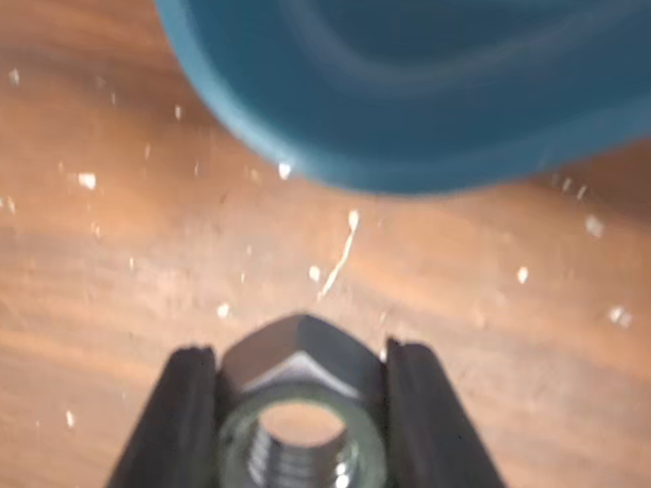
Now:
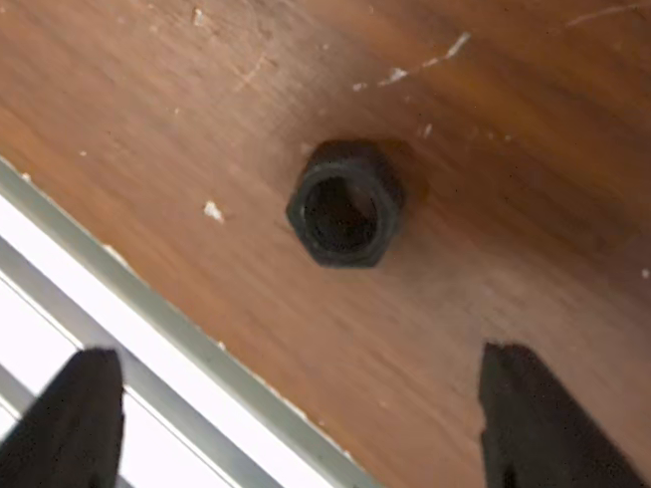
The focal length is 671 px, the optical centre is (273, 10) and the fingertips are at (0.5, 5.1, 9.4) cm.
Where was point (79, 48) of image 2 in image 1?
[3, 474]
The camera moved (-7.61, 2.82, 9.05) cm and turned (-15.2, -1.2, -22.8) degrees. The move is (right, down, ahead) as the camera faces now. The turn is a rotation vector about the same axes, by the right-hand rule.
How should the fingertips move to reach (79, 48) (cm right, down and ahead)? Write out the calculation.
Same point in image 1: (3, 474)
Lens distortion: small
With the camera's turn undone = (3, 474) rotated by (15.2, 1.2, 22.8) degrees = (-60, 133)
Parallax in x = -60 − 79 = -139 px
Pixels from centre = -60 − 273 = -333 px
Depth = (focal length × move right − pixels from centre × move ahead) / parallax = (671 × (-7.61) − (-333) × 9.05) / (-139) = (-5106.31 − (-3013.65)) / (-139) = -2092.66 / (-139) = 15.1 cm
Right of the camera = (x − centre x) × depth / focal length = (79 − 273) × 15.1 / 671 = -4.4 cm
Down from the camera = (y − centre y) × depth / focal length = (48 − 10) × 15.1 / 671 = 0.9 cm
From the fingertips = (right, down, depth) − fingertips = (-4.4, 0.9, 15.1) − (0.5, 5.1, 9.4) = (-4.9, -4.2, 5.7) cm
Would the fingertips close on that exact spot? no
